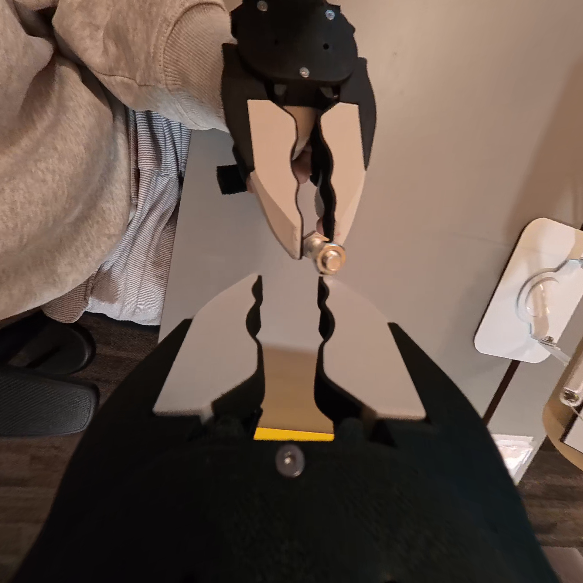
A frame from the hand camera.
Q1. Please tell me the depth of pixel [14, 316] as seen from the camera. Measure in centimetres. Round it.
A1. 51

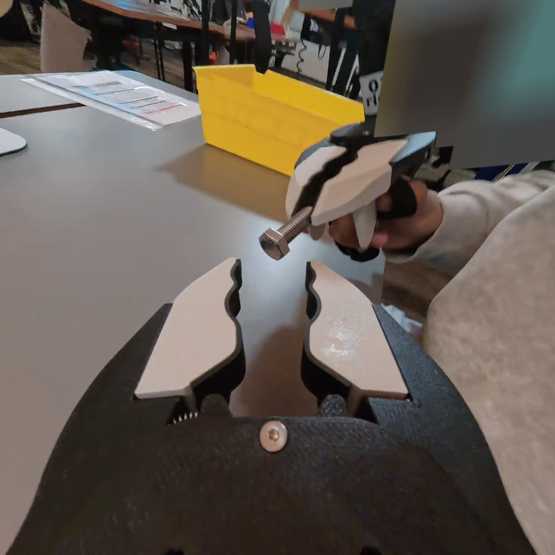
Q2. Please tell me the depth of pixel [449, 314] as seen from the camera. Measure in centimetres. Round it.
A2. 23

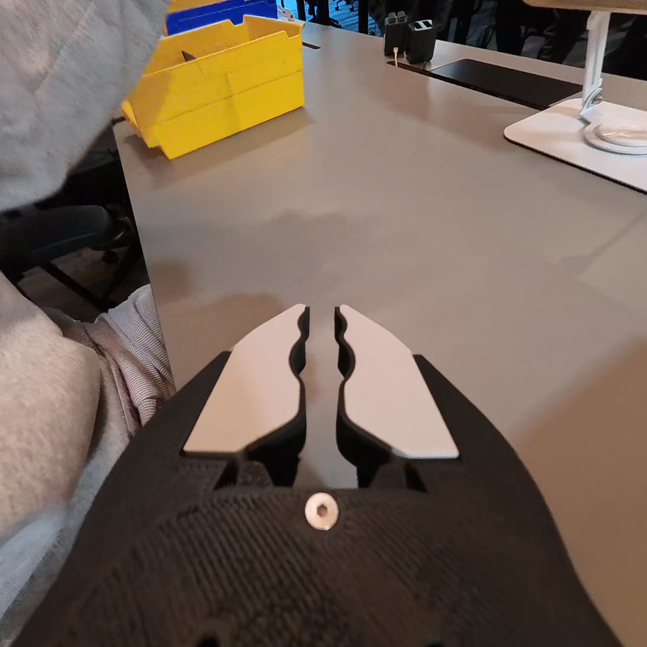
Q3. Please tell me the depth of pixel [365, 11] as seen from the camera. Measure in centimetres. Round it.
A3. 240

